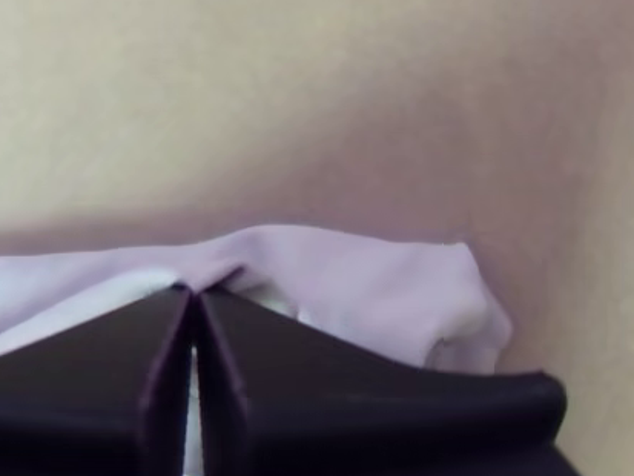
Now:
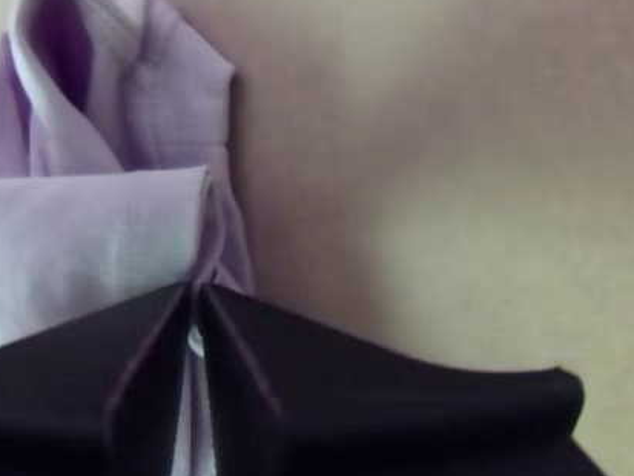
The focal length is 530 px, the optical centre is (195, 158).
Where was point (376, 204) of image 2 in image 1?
hidden
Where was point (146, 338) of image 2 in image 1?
on the gripper
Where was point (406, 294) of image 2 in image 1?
hidden
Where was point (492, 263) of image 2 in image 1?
hidden
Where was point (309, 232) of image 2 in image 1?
out of view
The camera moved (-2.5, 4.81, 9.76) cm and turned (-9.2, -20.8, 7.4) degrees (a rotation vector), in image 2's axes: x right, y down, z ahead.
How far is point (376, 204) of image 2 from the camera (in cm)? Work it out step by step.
Match in image 1: hidden, so can't triangulate
Depth: about 11.1 cm
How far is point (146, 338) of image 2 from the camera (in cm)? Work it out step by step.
Match in image 1: it moves with the camera, so can't triangulate
Depth: about 6.8 cm
